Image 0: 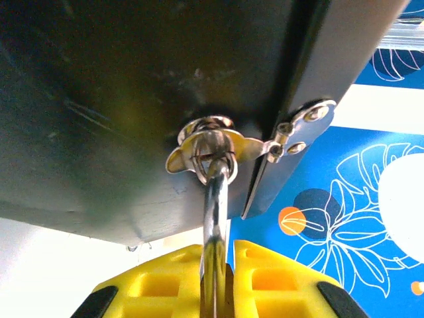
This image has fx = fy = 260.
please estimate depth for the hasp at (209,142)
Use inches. 2.7
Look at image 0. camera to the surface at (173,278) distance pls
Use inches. 2.7
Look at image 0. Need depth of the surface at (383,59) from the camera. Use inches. 24.9
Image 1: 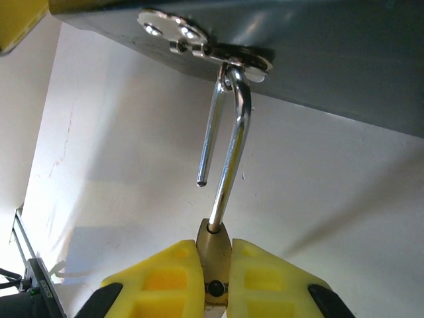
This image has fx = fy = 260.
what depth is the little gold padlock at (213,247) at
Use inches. 3.3
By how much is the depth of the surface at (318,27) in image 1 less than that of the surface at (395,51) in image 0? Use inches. 23.3
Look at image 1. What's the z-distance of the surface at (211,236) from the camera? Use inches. 3.5
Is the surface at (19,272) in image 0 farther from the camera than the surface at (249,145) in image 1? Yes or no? yes
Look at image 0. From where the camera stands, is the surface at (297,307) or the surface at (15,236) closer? surface at (297,307)
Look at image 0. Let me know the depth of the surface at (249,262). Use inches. 2.9
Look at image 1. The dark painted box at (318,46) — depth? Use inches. 1.9
